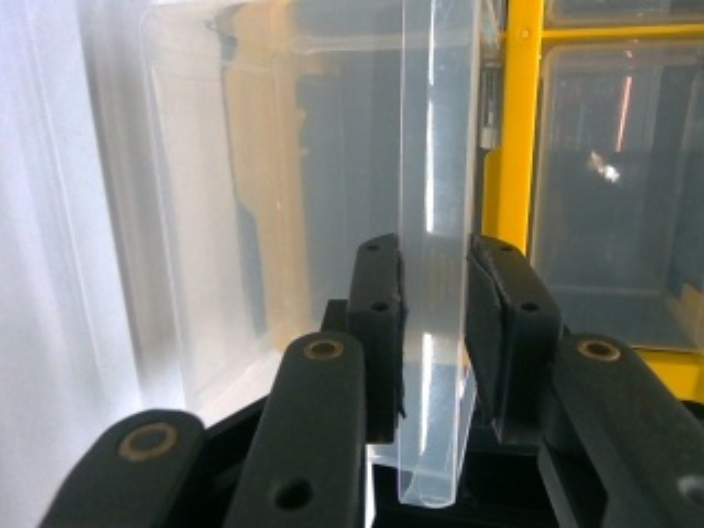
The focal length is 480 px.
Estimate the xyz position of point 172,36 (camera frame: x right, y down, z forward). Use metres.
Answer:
(-0.061, -0.078, 0.168)

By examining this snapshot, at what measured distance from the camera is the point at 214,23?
0.188 metres

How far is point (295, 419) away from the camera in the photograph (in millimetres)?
59

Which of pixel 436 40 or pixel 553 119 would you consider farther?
pixel 553 119

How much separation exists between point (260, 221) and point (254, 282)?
30 mm

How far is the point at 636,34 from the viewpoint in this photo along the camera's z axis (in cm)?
16.8

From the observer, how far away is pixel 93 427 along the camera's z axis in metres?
0.146

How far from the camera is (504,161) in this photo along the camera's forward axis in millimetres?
173

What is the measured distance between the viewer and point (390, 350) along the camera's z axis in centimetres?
7.9

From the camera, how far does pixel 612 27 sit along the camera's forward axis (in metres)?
0.170

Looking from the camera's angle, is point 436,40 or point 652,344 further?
point 652,344

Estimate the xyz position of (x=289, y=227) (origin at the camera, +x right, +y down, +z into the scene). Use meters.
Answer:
(-0.027, -0.016, 0.212)

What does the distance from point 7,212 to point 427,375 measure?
10.5 cm

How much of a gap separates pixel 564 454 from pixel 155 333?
14.0cm

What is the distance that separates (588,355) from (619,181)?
0.167m

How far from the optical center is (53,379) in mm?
133

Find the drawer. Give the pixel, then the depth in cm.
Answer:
(436, 221), 9.1 cm

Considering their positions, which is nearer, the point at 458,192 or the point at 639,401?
the point at 639,401
